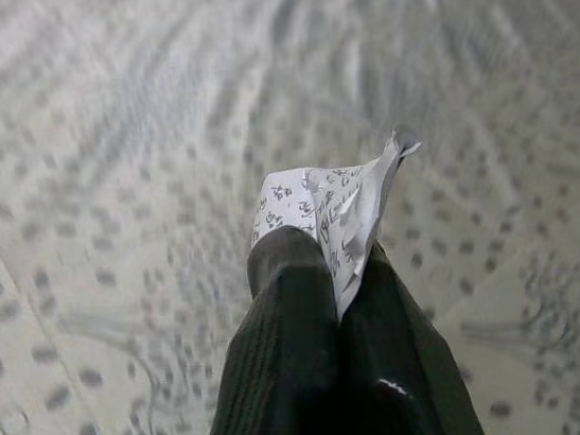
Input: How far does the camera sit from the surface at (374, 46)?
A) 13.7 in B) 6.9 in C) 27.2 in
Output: A)
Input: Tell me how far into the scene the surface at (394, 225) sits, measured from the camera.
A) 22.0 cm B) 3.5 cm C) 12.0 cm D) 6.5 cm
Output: A)
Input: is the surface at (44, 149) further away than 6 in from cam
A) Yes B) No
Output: A)
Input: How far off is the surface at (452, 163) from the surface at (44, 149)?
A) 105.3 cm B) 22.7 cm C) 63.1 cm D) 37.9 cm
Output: B)
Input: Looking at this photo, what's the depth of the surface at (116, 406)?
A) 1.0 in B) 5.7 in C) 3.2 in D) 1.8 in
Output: B)
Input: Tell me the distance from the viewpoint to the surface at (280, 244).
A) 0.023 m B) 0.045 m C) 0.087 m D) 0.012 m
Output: C)
